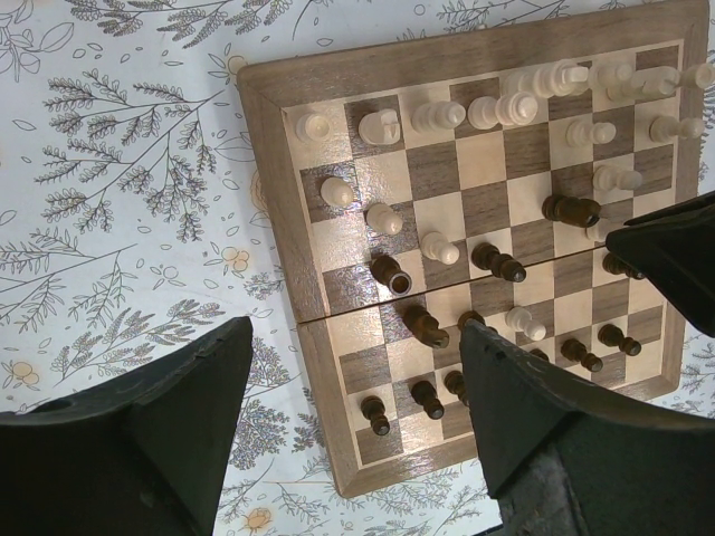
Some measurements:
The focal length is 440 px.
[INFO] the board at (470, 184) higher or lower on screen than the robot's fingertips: higher
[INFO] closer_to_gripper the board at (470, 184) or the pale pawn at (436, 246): pale pawn
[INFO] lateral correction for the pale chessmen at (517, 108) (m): 0.077 right
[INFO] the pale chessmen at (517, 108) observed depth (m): 0.207
